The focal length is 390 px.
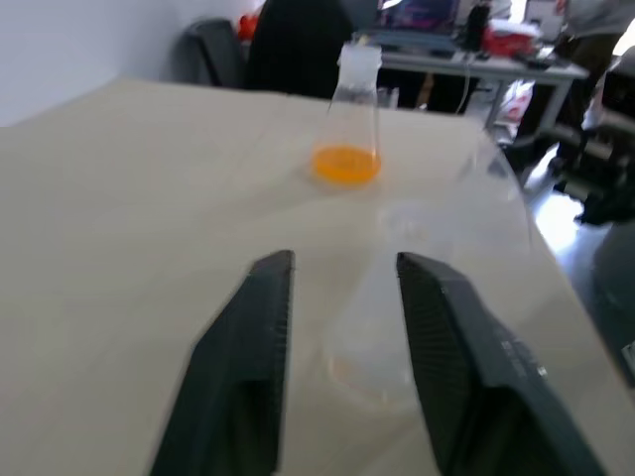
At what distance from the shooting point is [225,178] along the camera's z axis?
1.632 feet

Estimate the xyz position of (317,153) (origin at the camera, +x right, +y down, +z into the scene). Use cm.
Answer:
(0.4, -11.0, 49.6)

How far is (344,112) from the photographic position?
449mm

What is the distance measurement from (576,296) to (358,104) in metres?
0.30

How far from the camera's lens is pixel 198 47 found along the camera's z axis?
0.94 metres

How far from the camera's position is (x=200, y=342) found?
7.2cm

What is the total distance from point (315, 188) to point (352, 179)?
1.91 inches

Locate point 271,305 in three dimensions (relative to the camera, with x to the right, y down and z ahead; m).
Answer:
(-0.008, 0.012, 0.073)

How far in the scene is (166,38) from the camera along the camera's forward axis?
2.930ft

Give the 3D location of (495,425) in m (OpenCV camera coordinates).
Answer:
(0.033, 0.034, 0.071)

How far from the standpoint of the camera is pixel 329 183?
50.5cm

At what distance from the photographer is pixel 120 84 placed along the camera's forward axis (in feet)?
2.61

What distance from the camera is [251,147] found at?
0.58 m

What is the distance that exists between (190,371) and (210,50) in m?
1.01

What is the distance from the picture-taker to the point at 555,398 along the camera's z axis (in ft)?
0.22

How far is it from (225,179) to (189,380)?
0.44m

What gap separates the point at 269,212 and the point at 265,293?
0.37 metres
